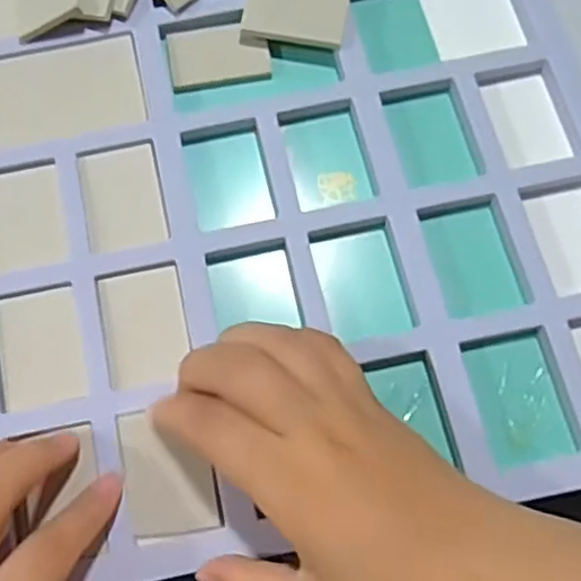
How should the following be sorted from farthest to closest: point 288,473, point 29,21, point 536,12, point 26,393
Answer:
1. point 536,12
2. point 29,21
3. point 26,393
4. point 288,473

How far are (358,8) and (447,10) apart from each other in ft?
0.165

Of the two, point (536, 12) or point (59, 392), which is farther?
point (536, 12)

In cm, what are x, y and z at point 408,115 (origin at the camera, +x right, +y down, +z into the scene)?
(6.1, -9.2, 37.6)

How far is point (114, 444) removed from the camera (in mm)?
321

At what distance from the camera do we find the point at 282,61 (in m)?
0.381

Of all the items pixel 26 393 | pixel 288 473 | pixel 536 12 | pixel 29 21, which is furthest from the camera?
pixel 536 12

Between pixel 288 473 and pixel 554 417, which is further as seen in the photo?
pixel 554 417

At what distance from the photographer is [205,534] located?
1.033ft

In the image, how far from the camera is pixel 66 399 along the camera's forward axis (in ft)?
1.046

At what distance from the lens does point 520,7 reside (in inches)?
15.60

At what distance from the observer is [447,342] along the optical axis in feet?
1.102

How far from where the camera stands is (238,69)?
0.374 meters

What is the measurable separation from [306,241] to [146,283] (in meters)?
0.079

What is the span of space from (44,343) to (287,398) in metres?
0.123

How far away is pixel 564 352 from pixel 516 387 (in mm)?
26

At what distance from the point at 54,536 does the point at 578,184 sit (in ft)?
0.945

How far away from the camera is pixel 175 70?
14.48 inches

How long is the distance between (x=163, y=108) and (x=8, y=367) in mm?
149

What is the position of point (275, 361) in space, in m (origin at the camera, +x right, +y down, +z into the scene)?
(-0.006, 0.027, 0.283)

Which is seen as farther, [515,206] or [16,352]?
[515,206]

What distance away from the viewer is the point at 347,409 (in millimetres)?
284

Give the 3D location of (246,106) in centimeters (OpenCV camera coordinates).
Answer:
(-2.3, -9.6, 36.6)
